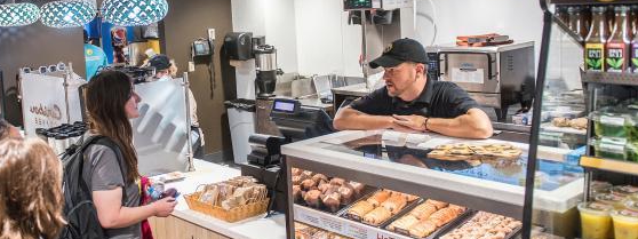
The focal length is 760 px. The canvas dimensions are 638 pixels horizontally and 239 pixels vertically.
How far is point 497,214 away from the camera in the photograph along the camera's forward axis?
244 cm

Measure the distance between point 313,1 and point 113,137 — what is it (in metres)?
5.78

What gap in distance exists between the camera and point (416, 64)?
12.7 ft

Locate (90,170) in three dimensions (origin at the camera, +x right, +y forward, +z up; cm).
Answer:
(-92, 305, -21)

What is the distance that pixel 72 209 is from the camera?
10.1 feet

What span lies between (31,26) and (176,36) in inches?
64.6

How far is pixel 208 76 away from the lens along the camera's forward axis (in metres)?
9.37

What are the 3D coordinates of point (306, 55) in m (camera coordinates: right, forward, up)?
(-0.14, 8.94, 0.76)

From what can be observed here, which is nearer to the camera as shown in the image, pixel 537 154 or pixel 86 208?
pixel 537 154

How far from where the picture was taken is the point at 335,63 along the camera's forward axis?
8554 millimetres

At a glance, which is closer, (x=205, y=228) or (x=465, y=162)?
(x=465, y=162)

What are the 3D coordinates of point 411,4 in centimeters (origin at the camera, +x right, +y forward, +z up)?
(88, 729, 111)

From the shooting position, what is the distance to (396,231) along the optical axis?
2820 millimetres

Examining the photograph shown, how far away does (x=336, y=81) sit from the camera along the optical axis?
27.5ft

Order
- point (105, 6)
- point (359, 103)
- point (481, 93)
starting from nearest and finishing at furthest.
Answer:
point (359, 103)
point (105, 6)
point (481, 93)

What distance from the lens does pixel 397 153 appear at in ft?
9.71

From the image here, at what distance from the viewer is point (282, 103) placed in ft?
12.8

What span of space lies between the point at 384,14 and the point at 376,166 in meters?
4.56

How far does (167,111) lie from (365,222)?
2627 mm

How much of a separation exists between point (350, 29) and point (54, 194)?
637 cm

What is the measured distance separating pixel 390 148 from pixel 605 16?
1040 millimetres

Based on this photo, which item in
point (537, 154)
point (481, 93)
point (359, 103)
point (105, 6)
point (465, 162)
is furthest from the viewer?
point (481, 93)

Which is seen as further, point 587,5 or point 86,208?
point 86,208
